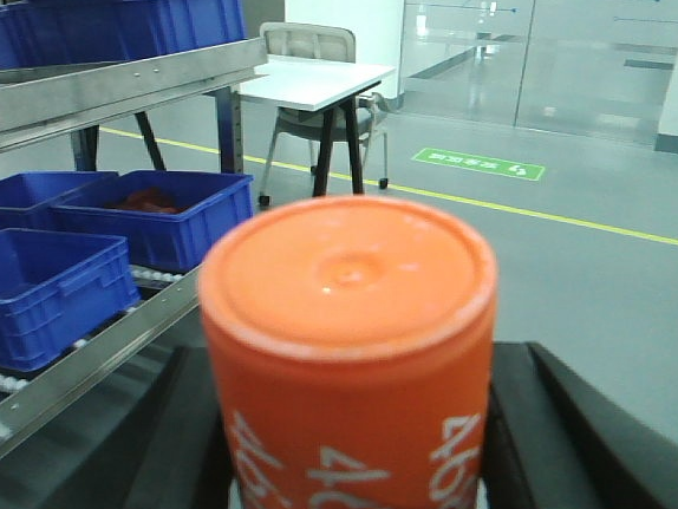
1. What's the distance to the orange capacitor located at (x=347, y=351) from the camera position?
approximately 7.2 centimetres
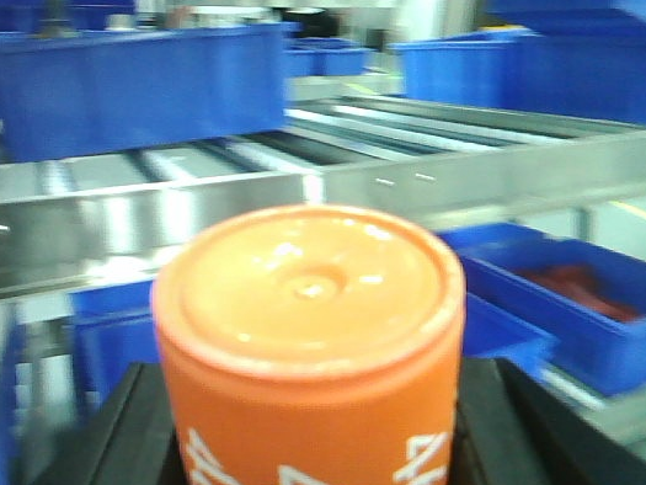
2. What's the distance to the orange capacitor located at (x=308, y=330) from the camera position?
approximately 7.8 centimetres
